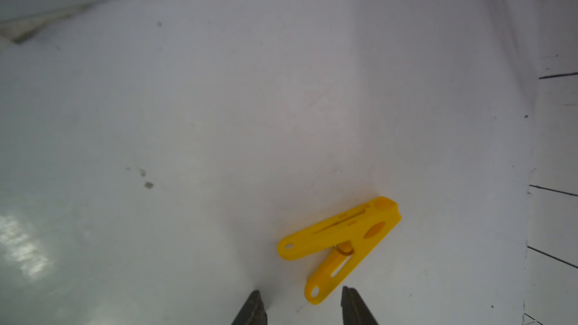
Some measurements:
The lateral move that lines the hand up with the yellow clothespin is 2.8 centimeters right.
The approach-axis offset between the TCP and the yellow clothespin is 1.7 centimeters.
